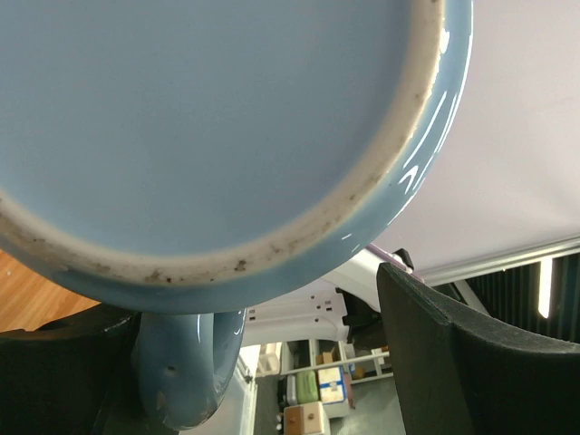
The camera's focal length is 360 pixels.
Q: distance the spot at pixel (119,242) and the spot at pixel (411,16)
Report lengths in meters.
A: 0.060 meters.
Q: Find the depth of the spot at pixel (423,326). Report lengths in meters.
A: 0.092 meters.
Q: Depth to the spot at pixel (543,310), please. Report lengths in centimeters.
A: 307.5 centimeters.
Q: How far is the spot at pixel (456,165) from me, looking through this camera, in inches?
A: 27.6 inches.
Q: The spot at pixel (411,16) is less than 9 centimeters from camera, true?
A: Yep.
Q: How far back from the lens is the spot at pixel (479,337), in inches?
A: 2.7 inches.
